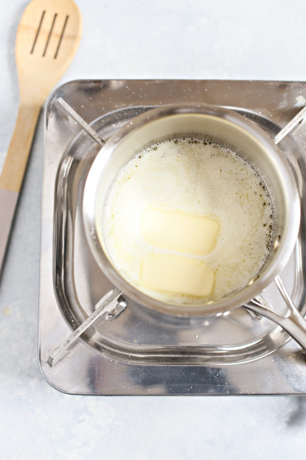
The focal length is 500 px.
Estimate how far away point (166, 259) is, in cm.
41.9
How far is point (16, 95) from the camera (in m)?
0.506
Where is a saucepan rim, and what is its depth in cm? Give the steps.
Pixel: (278, 252)
Edge pixels: (91, 168), (291, 252)
Size in pixels = sqrt((291 - 91)^2 + (252 - 168)^2) = 217 px
Actual size ≈ 16.3 cm
Distance = focal length * actual size / size in pixels = 500 * 16.3 / 217 = 37.6 cm
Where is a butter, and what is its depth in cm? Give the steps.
Pixel: (179, 231)
Edge pixels: (141, 223), (215, 239)
Size in pixels = sqrt((215 - 141)^2 + (239 - 223)^2) = 76 px
Actual size ≈ 6.3 cm
Distance = focal length * actual size / size in pixels = 500 * 6.3 / 76 = 41.4 cm
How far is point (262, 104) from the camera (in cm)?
45.0
